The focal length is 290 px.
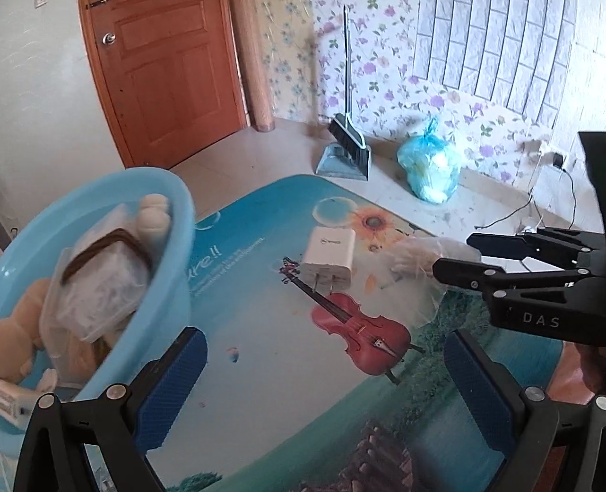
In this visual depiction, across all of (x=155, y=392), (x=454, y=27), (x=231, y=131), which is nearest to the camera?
(x=155, y=392)

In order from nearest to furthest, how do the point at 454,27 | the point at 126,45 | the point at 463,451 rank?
the point at 463,451
the point at 454,27
the point at 126,45

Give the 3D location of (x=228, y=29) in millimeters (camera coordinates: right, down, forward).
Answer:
(-492, -1332, 1389)

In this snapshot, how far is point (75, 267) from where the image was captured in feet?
0.400

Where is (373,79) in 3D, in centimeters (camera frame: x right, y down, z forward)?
(32.6, -80.9, 121.0)

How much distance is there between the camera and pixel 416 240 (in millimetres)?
227

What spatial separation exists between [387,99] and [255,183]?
2.510 feet

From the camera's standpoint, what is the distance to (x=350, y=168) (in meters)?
1.363

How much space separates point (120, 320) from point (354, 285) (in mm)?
170

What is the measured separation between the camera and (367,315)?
0.206 m

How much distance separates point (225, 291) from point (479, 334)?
205mm

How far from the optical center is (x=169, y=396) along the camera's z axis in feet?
0.249

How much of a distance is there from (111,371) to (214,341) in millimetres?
117

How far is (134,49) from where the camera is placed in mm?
1053

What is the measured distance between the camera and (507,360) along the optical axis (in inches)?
6.18

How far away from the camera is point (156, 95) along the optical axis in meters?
1.307

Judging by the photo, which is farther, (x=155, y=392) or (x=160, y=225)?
(x=160, y=225)

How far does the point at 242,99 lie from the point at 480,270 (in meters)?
1.964

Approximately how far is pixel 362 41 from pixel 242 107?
98.1 cm

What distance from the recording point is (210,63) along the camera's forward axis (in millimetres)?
1448

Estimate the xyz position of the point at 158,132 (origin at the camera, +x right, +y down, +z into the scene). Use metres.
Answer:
(-0.841, -0.643, 1.428)

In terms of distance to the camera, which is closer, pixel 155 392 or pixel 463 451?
pixel 155 392

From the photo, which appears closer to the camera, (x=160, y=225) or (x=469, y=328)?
(x=160, y=225)
